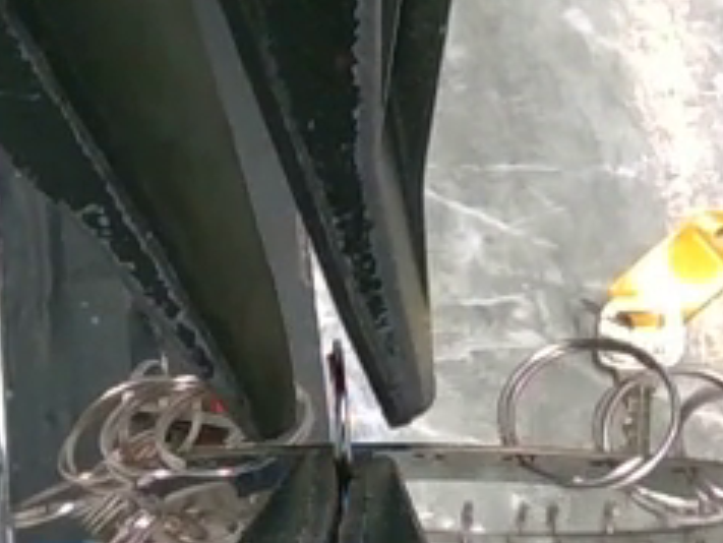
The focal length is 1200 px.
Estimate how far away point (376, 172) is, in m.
0.119
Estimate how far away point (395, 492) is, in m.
0.127
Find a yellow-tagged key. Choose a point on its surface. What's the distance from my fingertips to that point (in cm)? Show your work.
Where the fingertips would meet: pixel (342, 481), depth ≈ 14.9 cm
Yellow-tagged key: pixel (684, 269), depth ≈ 35.1 cm
Forward = object depth − fingertip depth = 35.1 − 14.9 = 20.2 cm
Right of the fingertips ≈ 9.3 cm
Down from the fingertips ≈ -3.7 cm
Straight-line distance = √(forward² + right² + down²) = √(20.2² + 9.3² + (-3.7)²) = 22.5 cm
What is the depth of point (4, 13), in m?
0.104
